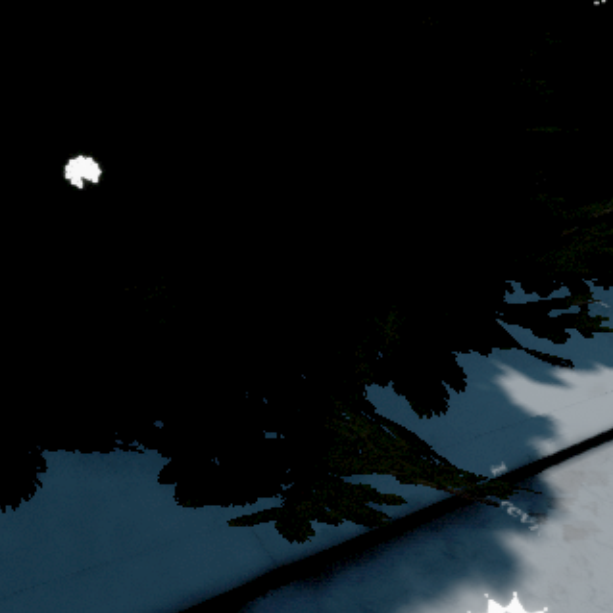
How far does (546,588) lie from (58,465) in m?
2.70

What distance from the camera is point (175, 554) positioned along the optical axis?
3.19 metres

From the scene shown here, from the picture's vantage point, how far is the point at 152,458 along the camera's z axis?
385 centimetres

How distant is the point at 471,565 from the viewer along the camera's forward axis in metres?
3.62

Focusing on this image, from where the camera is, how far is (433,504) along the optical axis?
152 inches

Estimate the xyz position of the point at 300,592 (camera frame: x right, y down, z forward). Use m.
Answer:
(0.01, 1.34, 3.31)

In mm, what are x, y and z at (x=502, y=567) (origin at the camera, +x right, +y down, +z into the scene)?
(1132, 1433, 3634)

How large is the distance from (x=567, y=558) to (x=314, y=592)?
1.57 metres

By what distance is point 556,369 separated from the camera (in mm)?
6020

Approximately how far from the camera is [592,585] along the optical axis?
3.58 metres

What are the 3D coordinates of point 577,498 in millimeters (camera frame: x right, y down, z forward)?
(1910, 1309, 4332)

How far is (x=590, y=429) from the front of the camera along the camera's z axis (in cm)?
490

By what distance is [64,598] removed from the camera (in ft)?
9.53

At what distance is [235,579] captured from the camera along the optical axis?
3.11 m

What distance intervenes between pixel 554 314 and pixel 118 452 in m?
5.80
